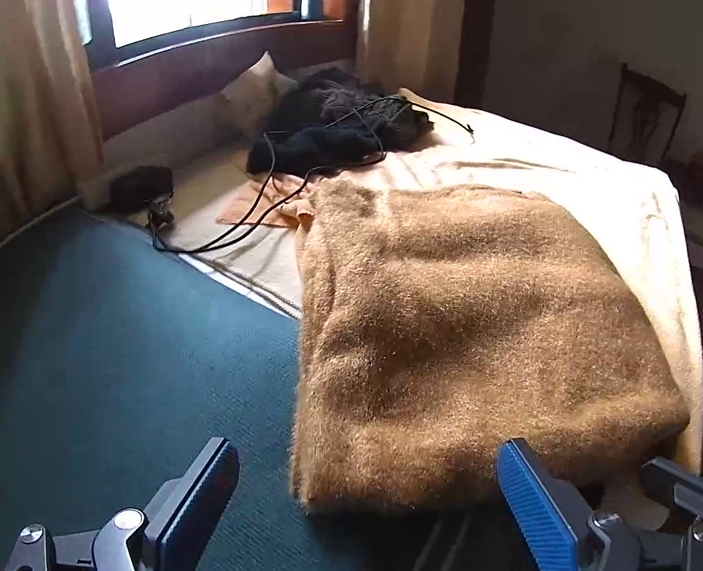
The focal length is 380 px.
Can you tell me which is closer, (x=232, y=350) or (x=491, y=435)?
(x=491, y=435)

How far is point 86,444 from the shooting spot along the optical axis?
0.185m

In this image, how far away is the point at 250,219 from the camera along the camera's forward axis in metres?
0.417

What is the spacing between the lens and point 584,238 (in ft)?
0.905

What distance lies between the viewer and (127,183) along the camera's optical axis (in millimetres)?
470

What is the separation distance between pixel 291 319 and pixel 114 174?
42.3cm

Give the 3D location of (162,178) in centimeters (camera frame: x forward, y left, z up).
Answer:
(50.6, 28.4, 16.8)

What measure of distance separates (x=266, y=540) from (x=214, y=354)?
0.131 metres

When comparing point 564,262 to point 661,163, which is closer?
point 564,262

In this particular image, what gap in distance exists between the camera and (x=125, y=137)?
484 millimetres

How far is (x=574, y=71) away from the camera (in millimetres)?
1483

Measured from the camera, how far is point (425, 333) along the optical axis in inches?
8.30

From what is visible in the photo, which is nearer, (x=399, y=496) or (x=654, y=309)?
(x=399, y=496)

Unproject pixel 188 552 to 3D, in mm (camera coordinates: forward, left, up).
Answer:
(61, 37, -57)

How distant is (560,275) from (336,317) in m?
0.166

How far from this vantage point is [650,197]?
490 mm

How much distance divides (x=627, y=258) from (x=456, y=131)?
1.313ft

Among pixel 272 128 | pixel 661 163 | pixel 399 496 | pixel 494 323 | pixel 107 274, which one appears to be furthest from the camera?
pixel 661 163

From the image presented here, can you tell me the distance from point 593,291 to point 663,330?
0.549 feet

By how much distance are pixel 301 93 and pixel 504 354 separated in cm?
60.8

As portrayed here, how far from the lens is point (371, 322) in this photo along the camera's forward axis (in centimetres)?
20.6

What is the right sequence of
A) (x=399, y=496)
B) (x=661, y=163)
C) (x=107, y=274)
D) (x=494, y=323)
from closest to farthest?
(x=399, y=496)
(x=494, y=323)
(x=107, y=274)
(x=661, y=163)

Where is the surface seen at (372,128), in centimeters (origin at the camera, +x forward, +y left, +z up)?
(54.7, -3.0, 24.3)
